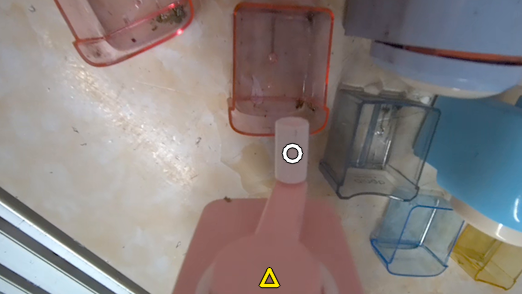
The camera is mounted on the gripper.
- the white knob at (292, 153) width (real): 0.013 metres
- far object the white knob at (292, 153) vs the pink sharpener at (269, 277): the white knob
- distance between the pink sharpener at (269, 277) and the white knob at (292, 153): 0.055 metres
